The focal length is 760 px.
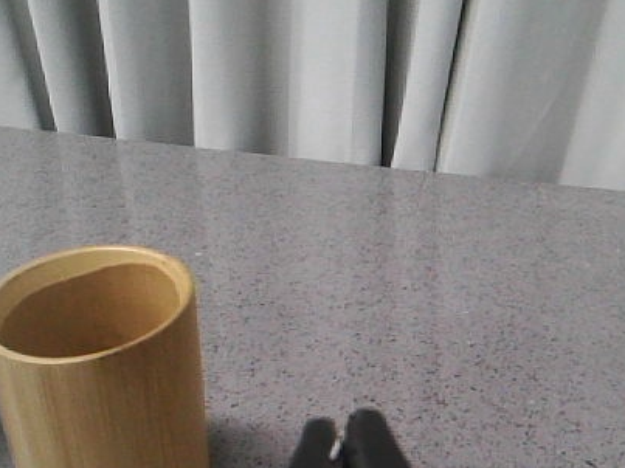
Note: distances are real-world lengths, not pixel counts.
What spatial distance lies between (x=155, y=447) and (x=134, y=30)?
0.535 metres

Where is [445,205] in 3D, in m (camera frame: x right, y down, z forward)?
(0.115, -0.025, 0.656)

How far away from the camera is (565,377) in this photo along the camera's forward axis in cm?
45.7

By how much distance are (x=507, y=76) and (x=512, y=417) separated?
1.138 feet

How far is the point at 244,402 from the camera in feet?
1.433

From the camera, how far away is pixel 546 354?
0.477 meters

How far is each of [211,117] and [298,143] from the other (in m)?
0.088

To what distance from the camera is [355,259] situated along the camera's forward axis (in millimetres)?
577

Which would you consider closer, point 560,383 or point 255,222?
point 560,383

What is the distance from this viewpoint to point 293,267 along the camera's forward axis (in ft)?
1.861

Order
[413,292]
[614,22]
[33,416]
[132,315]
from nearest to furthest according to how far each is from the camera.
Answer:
[33,416] < [132,315] < [413,292] < [614,22]

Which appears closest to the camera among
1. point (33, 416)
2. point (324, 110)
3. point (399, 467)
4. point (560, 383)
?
point (399, 467)

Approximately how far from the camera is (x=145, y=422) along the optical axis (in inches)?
11.40

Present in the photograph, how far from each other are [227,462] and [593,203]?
0.416 metres

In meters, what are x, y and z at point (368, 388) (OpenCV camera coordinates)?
(0.033, 0.091, 0.447)

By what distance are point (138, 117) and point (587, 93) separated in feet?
1.423

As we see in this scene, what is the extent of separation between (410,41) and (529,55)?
0.105 meters

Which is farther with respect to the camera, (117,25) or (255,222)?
(117,25)

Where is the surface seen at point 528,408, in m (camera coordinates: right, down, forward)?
(0.124, 0.100, 0.432)

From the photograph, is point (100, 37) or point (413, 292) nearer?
point (413, 292)

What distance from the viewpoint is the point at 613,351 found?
48.0cm

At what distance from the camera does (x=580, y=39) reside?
67.0 centimetres

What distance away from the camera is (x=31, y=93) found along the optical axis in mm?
796
